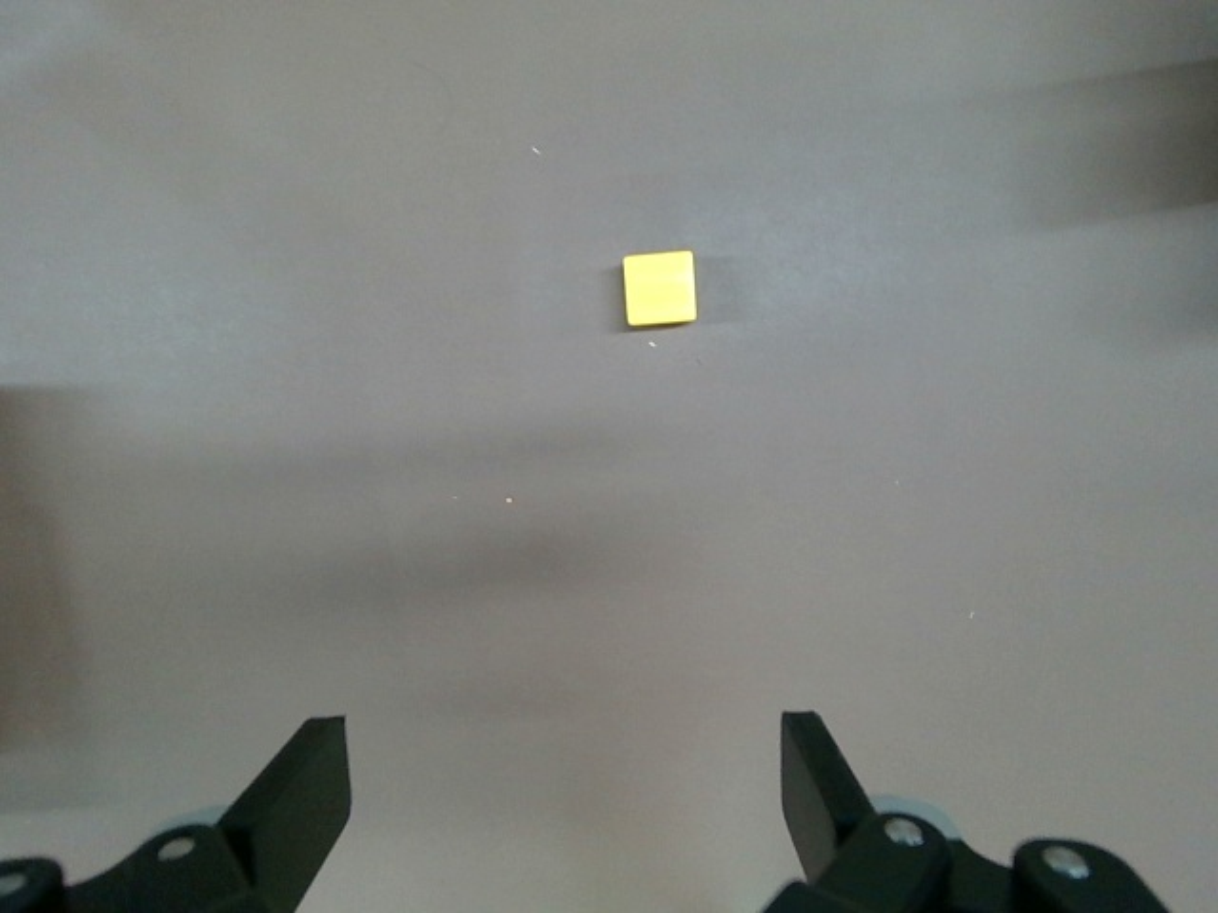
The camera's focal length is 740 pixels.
Depth reading at the yellow cube?
1: 53.1cm
2: 110.9cm
3: 12.2cm
4: 25.4cm
1
how wide would u say the yellow cube is
1: 8.4cm
2: 4.8cm
2
